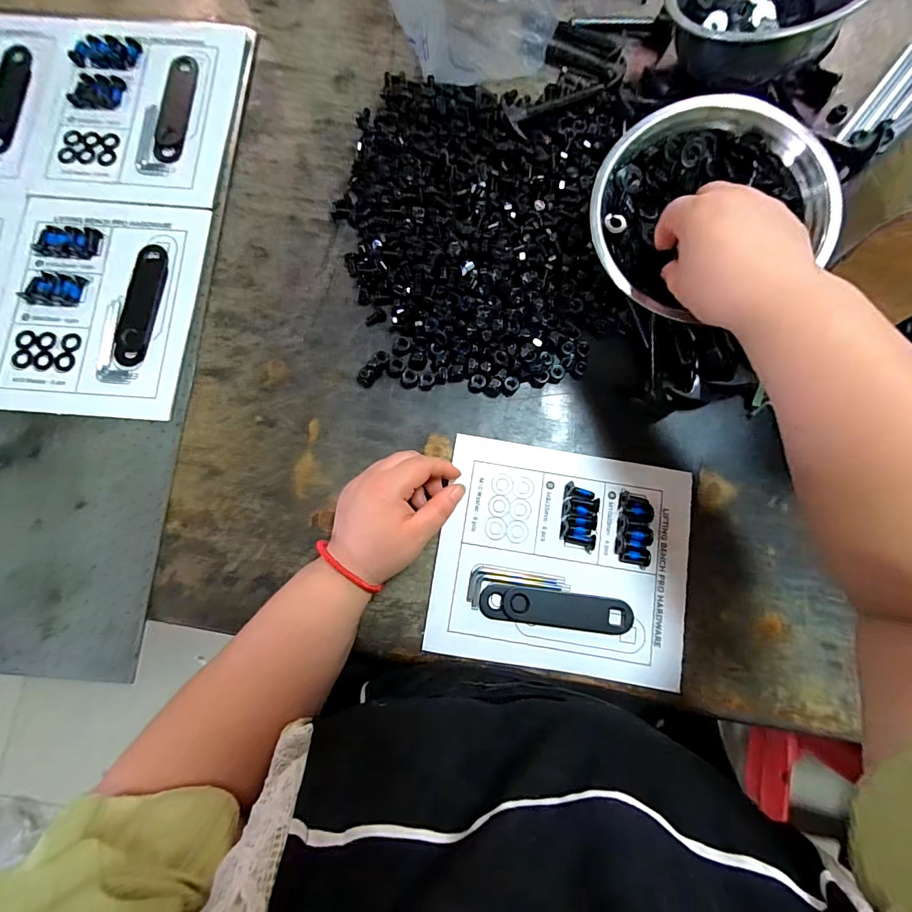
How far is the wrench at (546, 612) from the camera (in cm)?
36.0
